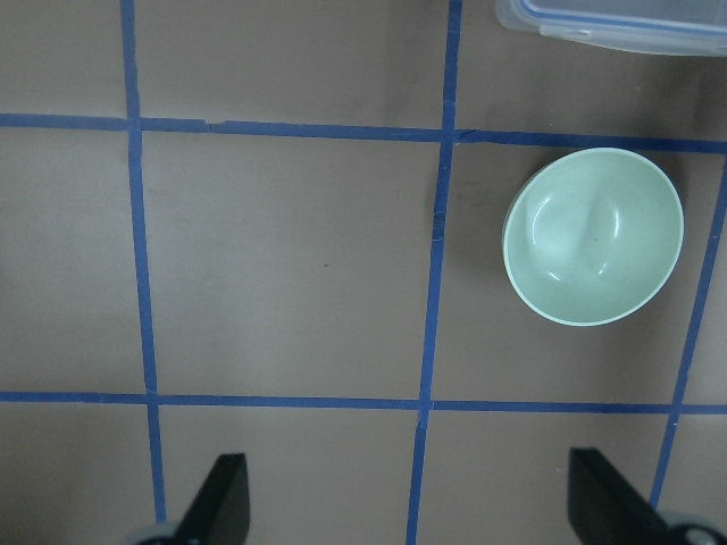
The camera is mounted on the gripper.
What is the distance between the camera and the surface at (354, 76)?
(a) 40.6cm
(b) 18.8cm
a
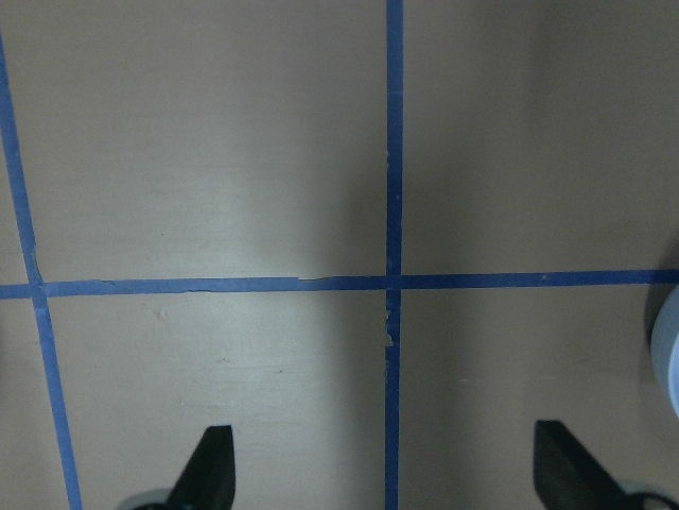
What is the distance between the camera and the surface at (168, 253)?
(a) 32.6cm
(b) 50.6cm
a
